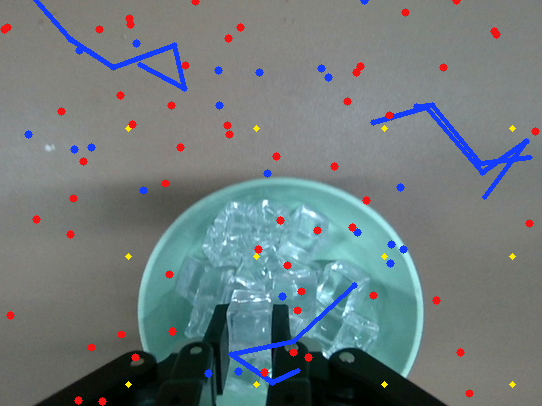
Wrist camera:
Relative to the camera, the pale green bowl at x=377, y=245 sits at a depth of 16.6 cm.
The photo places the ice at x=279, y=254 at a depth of 18.1 cm.
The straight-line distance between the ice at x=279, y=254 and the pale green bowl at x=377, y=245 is 5.2 cm.
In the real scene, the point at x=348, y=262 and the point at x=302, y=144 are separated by 7.5 cm, point to point.
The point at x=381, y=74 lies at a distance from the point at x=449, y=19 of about 4.9 cm.
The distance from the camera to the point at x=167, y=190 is 20.2 cm.
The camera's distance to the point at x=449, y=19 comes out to 18.7 cm.
